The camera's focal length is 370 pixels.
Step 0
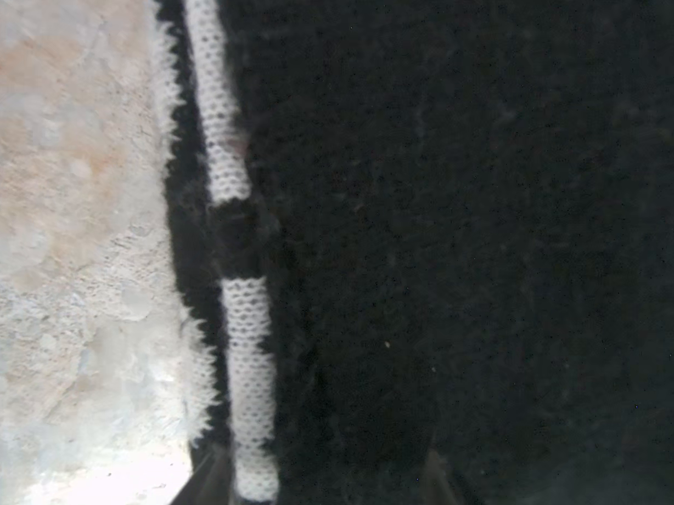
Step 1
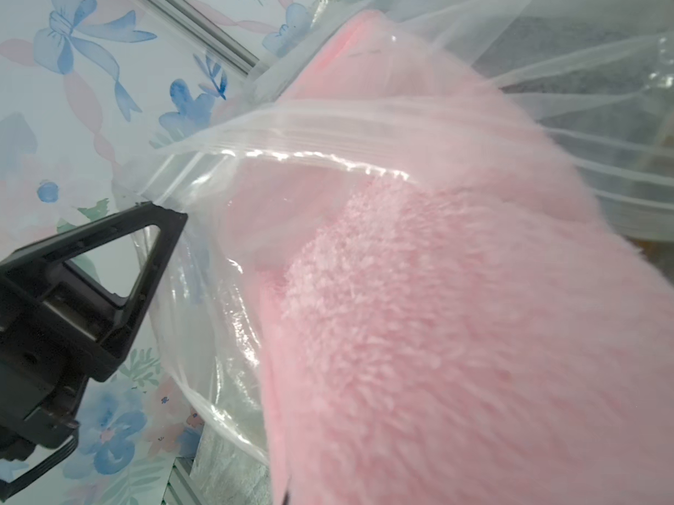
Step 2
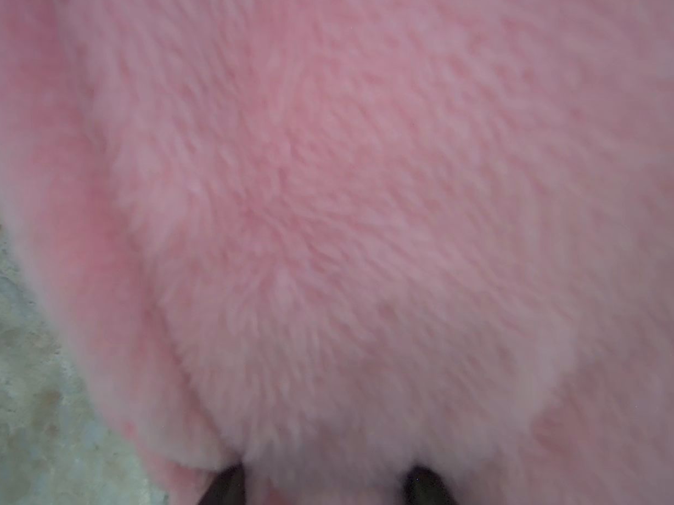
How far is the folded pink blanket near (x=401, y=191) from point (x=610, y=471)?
About 7.7 centimetres.

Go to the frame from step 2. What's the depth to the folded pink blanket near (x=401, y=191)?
The camera is 6.7 centimetres from the folded pink blanket near (x=401, y=191).

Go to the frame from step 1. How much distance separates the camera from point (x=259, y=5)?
63.4 centimetres from the camera.

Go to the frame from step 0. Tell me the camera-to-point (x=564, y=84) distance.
Roughly 10.6 centimetres from the viewpoint.

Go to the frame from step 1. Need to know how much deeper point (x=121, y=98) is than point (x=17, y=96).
8.9 centimetres behind.

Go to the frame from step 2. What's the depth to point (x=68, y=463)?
Roughly 13.4 centimetres.

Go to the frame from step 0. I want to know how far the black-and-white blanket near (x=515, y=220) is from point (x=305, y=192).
Looks like 6.1 centimetres.

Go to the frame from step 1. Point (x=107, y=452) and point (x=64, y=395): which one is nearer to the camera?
Point (x=64, y=395) is the nearer one.

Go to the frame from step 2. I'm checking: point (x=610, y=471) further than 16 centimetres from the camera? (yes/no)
no

